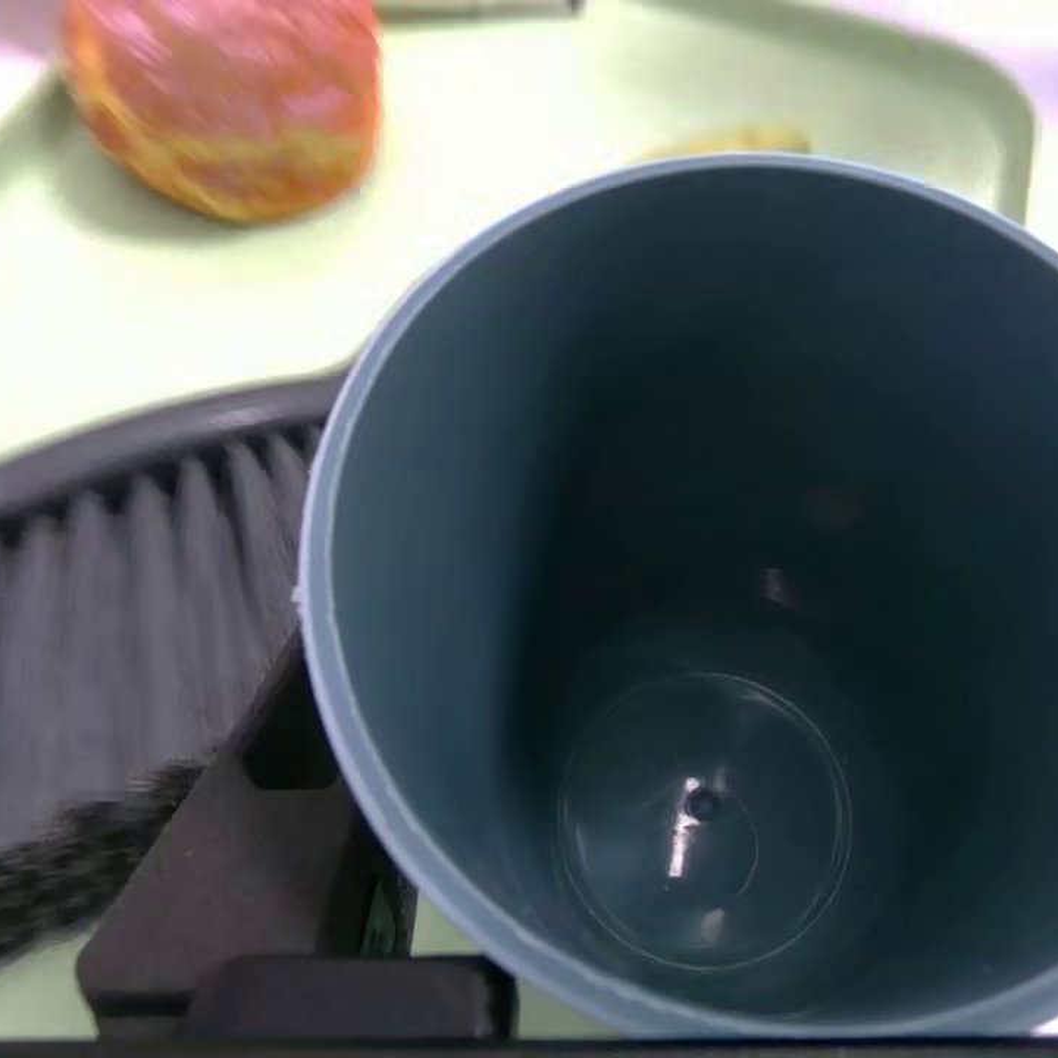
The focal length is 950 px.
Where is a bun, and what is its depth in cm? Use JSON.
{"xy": [228, 102], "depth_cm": 21.6}
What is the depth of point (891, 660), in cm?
13.7
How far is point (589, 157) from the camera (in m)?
0.28
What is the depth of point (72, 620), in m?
0.15
